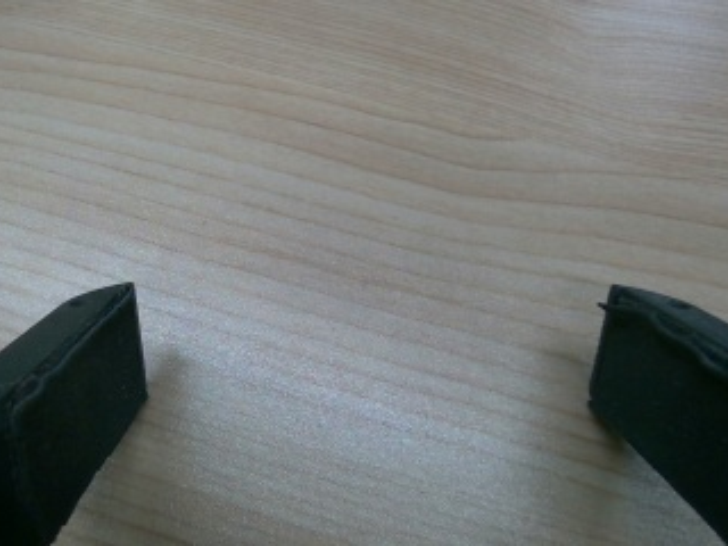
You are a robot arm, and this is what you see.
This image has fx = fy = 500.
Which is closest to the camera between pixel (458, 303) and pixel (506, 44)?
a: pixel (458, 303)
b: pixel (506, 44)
a
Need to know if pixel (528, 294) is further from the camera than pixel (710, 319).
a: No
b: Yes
b
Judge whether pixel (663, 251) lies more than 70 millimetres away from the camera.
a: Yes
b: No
a
